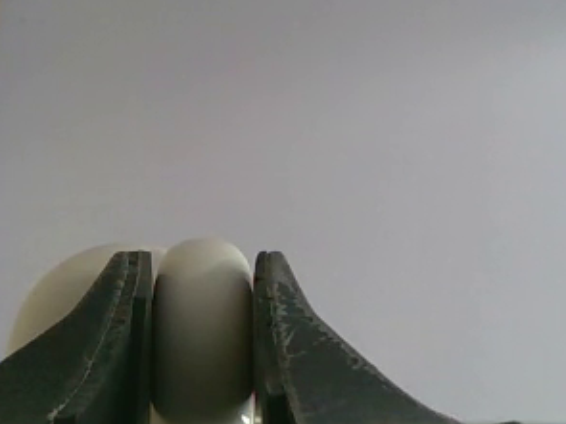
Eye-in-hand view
The scene depth at the spot at pixel x=240, y=279 is 0.137 m.
Measured from the camera, the spot at pixel x=119, y=96 is 0.782 m away.
The straight-line distance between the spot at pixel x=509, y=329 and the spot at pixel x=396, y=309 is 0.135 m.
The spot at pixel x=547, y=194 and the spot at pixel x=240, y=279 are 0.801 m apart.
The distance between the lens and the spot at pixel x=547, y=194 is 0.874 m.
From the lens, the spot at pixel x=396, y=309 is about 0.837 m away.
